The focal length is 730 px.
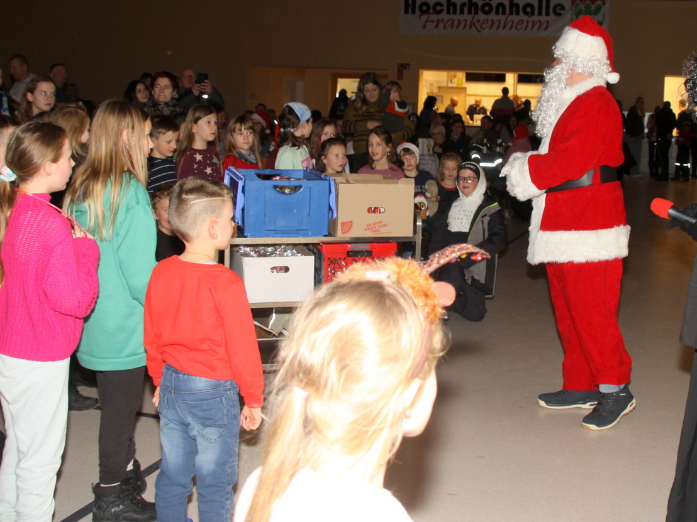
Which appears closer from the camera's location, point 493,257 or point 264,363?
point 264,363

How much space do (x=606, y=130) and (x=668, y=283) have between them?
13.1 feet

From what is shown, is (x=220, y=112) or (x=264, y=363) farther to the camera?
(x=220, y=112)

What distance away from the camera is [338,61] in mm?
16798

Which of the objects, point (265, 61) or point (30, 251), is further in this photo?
point (265, 61)

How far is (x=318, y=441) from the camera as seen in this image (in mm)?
1188

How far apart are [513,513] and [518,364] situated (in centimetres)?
188

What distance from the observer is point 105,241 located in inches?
106

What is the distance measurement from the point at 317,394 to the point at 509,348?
4058 millimetres

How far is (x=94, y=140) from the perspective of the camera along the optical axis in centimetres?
276

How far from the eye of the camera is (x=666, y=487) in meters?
3.10

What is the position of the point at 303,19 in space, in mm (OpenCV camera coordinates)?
(-1032, -5586, 16762)

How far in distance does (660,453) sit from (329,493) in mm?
2764

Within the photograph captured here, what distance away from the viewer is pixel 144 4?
57.3ft

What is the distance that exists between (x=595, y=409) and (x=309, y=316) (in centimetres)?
295

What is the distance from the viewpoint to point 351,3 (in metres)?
16.5

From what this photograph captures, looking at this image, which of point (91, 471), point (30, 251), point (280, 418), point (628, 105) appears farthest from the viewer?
point (628, 105)

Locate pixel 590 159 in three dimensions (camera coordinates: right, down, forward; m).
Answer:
(1.19, -0.50, 3.49)

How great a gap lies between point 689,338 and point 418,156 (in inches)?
218

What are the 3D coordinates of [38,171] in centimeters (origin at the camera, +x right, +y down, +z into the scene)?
(-101, -30, 244)

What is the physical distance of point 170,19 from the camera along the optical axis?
57.2 ft

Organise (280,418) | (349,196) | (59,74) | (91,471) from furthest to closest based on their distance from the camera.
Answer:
(59,74) > (349,196) > (91,471) > (280,418)

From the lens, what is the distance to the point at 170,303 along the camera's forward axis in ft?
7.64
